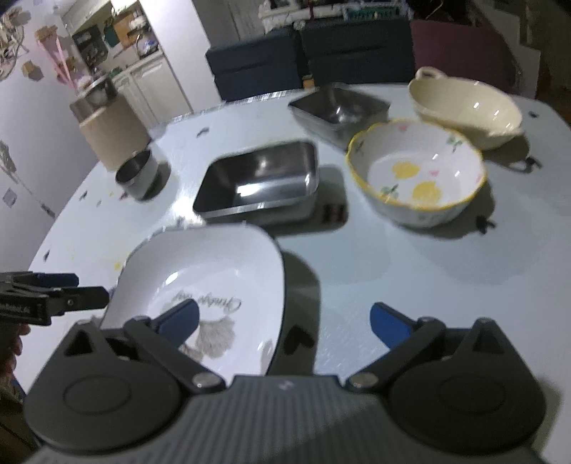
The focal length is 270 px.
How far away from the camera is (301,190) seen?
319 millimetres

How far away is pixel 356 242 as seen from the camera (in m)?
0.25

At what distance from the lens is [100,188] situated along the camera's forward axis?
0.52 metres

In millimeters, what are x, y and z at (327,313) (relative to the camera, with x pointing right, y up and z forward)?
(37, -59, 220)

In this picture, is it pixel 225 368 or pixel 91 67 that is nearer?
pixel 225 368

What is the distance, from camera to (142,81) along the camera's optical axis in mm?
1879

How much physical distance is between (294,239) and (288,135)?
0.22 meters

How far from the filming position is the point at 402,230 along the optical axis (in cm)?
24.7

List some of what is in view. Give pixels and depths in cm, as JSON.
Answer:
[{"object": "steel rectangular tray", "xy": [257, 182], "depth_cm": 34.3}, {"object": "plate", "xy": [213, 264], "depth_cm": 26.5}, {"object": "flowered bowl", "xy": [417, 175], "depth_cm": 27.3}, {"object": "cream bowl", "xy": [464, 106], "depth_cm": 32.0}]

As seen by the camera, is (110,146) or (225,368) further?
(110,146)

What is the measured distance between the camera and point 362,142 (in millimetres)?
276

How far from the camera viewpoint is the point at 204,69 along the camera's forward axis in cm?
174.1

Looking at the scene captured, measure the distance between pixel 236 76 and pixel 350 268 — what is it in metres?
0.95

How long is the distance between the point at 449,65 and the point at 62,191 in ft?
7.18

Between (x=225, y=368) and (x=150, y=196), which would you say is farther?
(x=150, y=196)

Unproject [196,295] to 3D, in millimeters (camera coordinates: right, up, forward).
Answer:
(-87, -51, 252)

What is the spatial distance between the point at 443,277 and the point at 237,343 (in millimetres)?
191

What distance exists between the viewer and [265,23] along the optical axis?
4.782 feet
